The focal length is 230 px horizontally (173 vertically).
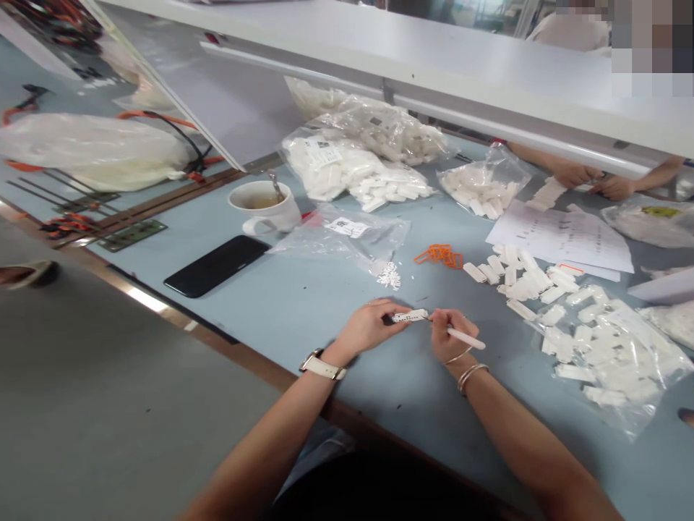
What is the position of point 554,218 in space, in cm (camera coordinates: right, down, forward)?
(50.8, -14.4, 44.1)

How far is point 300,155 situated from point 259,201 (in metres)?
0.165

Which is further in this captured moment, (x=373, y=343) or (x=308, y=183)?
(x=308, y=183)

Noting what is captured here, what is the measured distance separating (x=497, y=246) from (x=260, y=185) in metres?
0.497

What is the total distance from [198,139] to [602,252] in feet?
3.557

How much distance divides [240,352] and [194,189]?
54.2cm

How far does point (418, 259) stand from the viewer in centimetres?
45.9

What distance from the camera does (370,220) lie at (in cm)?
50.6

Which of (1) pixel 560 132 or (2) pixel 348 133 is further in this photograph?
(2) pixel 348 133

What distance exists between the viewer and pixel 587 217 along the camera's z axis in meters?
0.392

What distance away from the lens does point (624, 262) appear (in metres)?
0.308

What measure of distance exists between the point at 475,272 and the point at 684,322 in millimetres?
371

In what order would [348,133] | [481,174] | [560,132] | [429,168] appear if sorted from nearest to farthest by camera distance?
1. [560,132]
2. [481,174]
3. [348,133]
4. [429,168]

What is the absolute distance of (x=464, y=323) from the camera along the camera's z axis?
28.3 cm

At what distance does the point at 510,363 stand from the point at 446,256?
279 millimetres

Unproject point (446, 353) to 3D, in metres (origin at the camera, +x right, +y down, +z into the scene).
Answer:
(0.131, 0.170, 0.294)

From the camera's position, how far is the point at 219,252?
55.4 centimetres

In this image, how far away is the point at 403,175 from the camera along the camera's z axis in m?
0.538

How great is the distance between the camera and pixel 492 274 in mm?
385

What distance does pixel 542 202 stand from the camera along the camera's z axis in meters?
0.460

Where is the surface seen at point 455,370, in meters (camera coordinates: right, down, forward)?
(0.147, 0.207, 0.297)

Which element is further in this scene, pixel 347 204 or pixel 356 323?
pixel 347 204

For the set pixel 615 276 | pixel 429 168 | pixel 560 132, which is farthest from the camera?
pixel 429 168
